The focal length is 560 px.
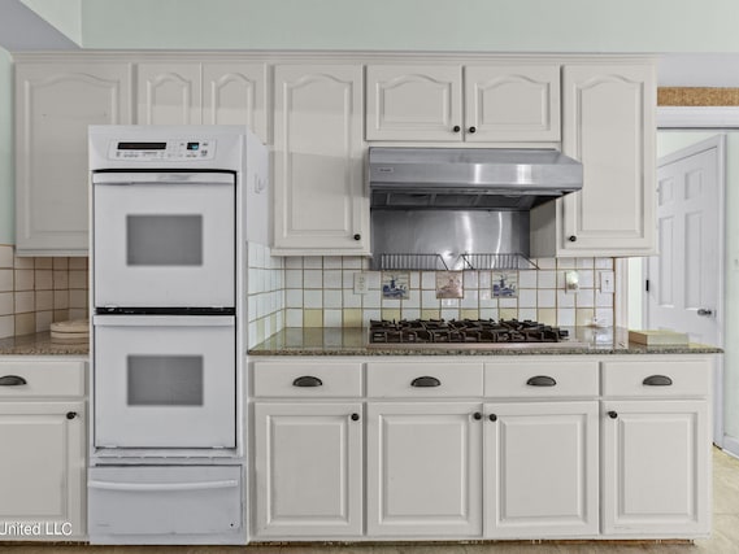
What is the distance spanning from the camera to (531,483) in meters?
2.32

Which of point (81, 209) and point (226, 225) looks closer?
point (226, 225)

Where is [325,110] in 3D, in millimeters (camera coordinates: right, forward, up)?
(-206, 2646, 779)

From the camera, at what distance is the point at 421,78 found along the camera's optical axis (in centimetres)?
265

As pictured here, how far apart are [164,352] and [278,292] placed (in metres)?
0.82

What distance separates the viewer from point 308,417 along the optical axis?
2293mm

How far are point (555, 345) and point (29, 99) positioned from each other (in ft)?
8.63

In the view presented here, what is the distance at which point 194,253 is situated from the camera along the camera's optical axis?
221 centimetres

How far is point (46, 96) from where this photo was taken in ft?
8.70

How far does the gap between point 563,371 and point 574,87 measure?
1.34 meters

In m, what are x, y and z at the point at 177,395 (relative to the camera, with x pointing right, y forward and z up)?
(-0.76, 2.24, -0.47)

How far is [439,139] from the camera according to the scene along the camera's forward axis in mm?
2656

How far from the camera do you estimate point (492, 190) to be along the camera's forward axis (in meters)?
2.50

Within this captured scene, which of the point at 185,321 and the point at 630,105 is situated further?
the point at 630,105

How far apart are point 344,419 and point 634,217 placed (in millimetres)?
1652

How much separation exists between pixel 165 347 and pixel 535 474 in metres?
1.58

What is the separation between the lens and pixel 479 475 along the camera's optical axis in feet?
7.59

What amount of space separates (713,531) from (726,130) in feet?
7.09

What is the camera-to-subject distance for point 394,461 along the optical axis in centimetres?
231

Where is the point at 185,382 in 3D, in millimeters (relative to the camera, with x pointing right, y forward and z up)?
(-728, 2235, -415)
